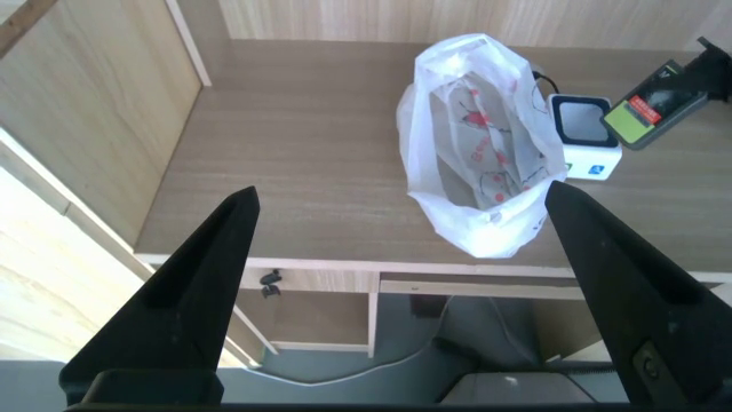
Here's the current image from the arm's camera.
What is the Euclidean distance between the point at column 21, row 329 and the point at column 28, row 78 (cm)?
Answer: Around 68.4 centimetres
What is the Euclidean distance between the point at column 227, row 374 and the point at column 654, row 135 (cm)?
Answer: Around 109.9 centimetres
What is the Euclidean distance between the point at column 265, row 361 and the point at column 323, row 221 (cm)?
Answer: Around 73.7 centimetres
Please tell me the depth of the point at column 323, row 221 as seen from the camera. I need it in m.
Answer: Around 0.507 metres
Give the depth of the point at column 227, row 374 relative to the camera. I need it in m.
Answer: Around 1.064 metres
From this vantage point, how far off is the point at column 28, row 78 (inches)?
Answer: Around 12.9 inches
